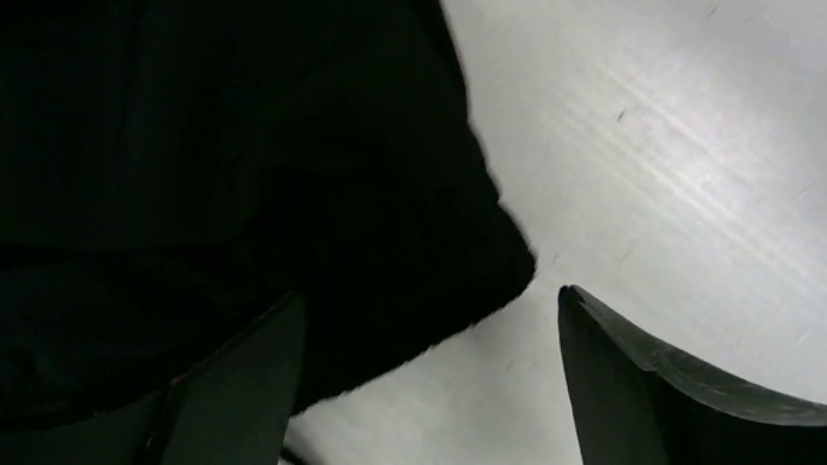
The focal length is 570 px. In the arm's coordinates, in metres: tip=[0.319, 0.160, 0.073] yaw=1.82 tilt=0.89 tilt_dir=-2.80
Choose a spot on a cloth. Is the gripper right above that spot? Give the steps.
Cloth: at (231, 125)
Where the gripper would land: (444, 292)
Error right in the image: about -0.055 m
Error up in the image: about 0.048 m
Image right, in the arm's axes = (cos(yaw), sin(yaw)) = (cos(1.82), sin(1.82)) = (-0.247, 0.969)
Image up, in the arm's axes = (-sin(yaw), cos(yaw)) = (-0.969, -0.247)
Move = error right * image right + error up * image up = -0.055 * (-0.247, 0.969) + 0.048 * (-0.969, -0.247) = (-0.033, -0.065) m
Target = tip + move = (0.319, 0.160) + (-0.033, -0.065) = (0.286, 0.095) m
Distance to move = sqrt((-0.033)^2 + (-0.065)^2) = 0.073 m
Lined up (within 0.02 m)? 0.073 >= 0.02, so no
